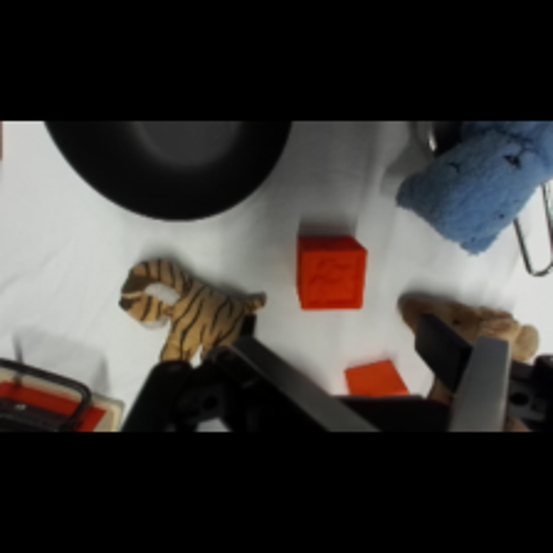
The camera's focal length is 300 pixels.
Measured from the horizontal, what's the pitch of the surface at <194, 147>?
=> 1 deg
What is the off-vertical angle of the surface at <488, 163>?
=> 53 deg
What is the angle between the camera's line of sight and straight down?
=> 20 deg
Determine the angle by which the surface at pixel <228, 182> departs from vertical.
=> 28 deg
